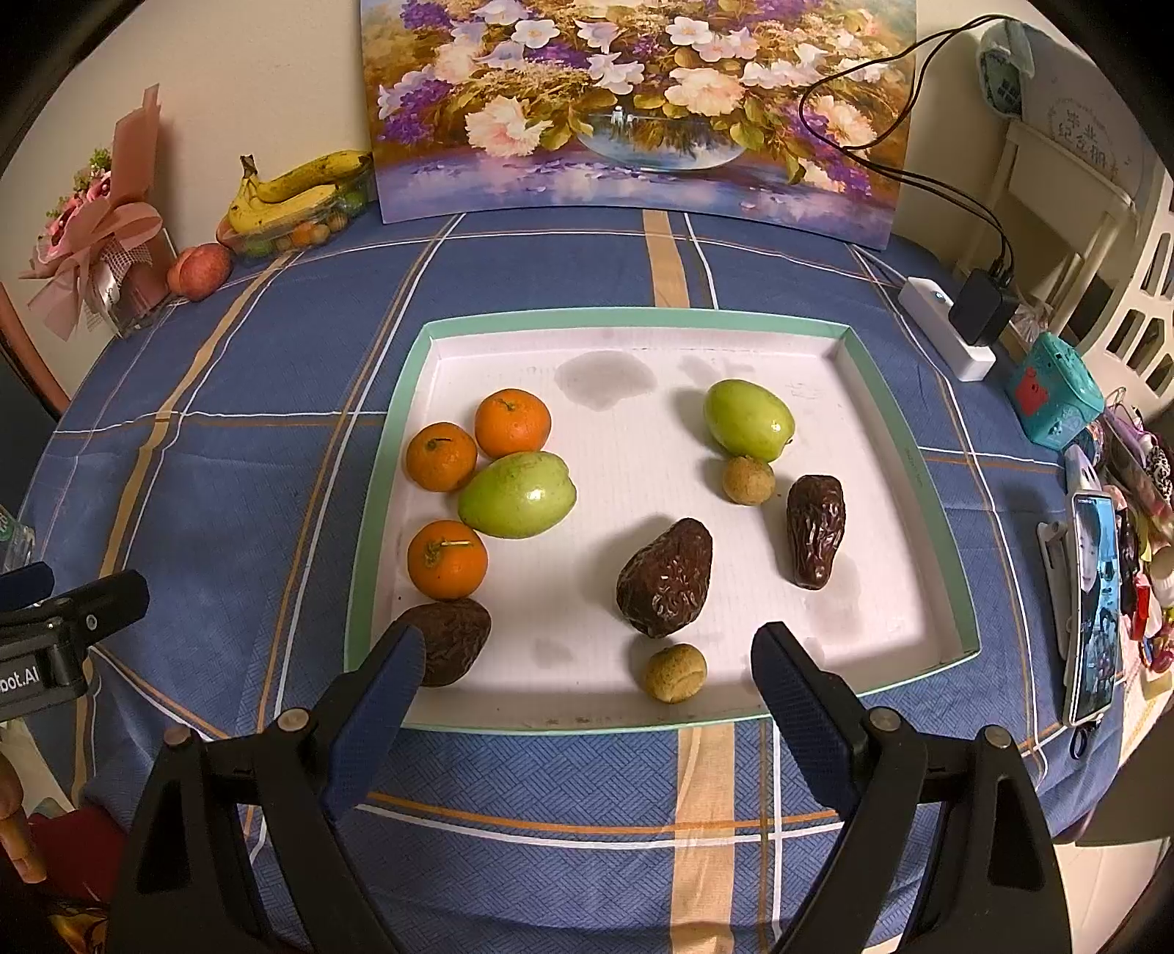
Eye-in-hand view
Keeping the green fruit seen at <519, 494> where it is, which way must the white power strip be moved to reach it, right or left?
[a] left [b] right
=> a
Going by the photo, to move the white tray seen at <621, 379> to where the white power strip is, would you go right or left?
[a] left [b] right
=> b
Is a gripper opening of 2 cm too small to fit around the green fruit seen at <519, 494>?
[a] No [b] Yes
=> b
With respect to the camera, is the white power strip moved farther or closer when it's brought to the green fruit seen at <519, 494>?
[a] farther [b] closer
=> b
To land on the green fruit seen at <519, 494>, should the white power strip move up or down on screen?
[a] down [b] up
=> a
